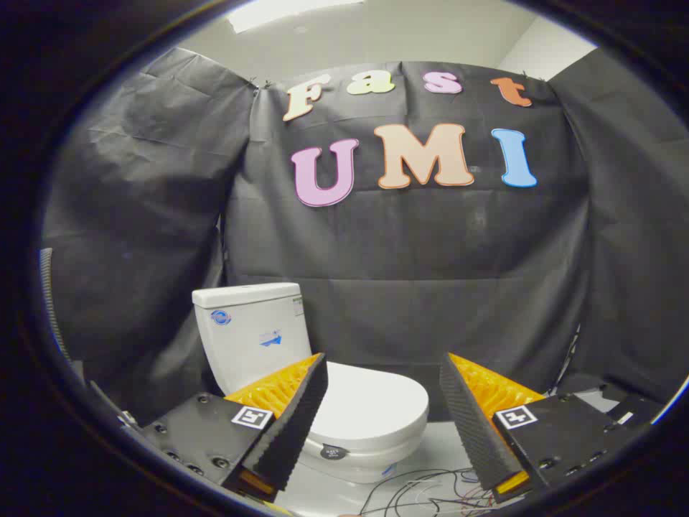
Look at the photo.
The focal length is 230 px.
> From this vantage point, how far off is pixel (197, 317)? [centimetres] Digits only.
53.3
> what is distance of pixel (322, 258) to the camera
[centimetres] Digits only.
86.8
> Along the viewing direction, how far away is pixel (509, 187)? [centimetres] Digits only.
64.4
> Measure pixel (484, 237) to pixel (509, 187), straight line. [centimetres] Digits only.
24.1
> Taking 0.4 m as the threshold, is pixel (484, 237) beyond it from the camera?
Yes
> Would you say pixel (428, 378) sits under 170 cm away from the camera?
Yes
